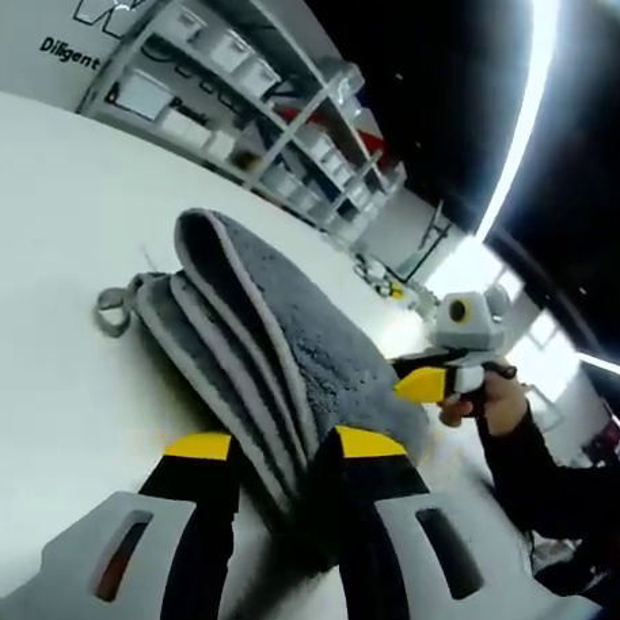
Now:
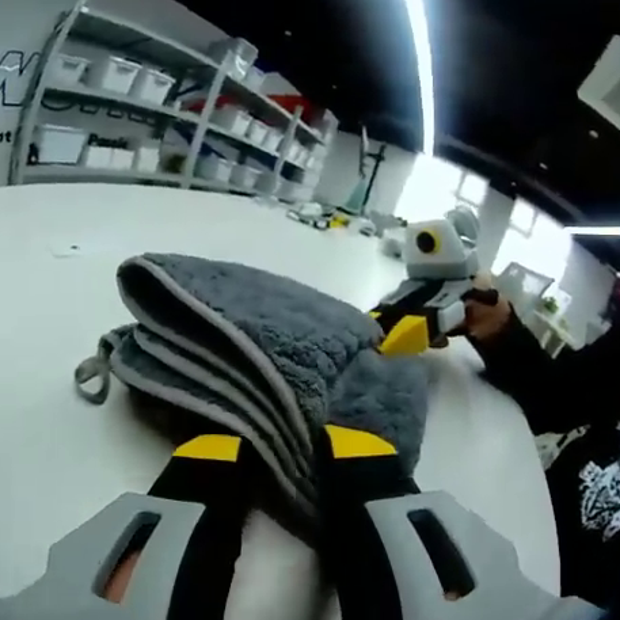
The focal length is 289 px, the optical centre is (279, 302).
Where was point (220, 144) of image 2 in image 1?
[292, 158]
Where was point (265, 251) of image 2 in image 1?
[363, 330]
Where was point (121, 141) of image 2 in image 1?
[202, 117]
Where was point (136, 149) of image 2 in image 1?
[213, 131]
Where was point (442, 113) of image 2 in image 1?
[508, 208]
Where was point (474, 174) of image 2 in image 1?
[513, 273]
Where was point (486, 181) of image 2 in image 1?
[522, 284]
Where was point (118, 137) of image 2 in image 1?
[201, 112]
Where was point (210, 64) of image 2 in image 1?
[318, 78]
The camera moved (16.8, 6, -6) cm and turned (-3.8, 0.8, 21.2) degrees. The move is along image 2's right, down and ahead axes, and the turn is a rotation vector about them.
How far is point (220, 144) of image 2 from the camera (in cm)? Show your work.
Match in image 1: (292, 158)
Lens distortion: too large to triangulate
Estimated depth ≈ 330.0 cm
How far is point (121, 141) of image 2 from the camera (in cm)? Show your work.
Match in image 1: (202, 117)
Lens distortion: too large to triangulate
Estimated depth ≈ 211.8 cm
